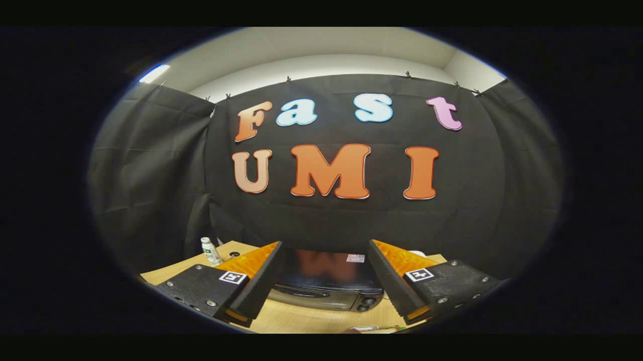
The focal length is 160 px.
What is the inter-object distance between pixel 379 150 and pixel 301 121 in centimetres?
44.4

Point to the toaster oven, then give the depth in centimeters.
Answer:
(324, 283), 34.2 centimeters

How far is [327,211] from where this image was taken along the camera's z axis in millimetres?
801

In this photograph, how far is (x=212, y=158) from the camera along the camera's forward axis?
1.015 m

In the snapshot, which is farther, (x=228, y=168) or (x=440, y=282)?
(x=228, y=168)

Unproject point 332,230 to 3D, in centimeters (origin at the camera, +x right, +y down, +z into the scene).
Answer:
(3.2, 25.0, 80.1)

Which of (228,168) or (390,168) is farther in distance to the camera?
(228,168)

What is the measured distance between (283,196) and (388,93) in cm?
86.7

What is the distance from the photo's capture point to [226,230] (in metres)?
1.023

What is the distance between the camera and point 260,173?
2.917 feet

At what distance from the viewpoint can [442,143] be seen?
0.646 m

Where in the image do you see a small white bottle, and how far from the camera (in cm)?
[211, 250], 51.5 cm

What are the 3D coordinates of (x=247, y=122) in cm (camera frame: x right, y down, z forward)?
(-51.6, -49.2, 91.4)

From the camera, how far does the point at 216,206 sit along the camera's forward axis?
40.74 inches

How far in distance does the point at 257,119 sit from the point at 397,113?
2.682 feet

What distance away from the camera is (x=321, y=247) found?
823 millimetres

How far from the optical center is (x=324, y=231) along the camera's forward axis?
2.664ft

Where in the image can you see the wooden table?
[301,318]

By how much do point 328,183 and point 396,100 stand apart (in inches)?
24.79
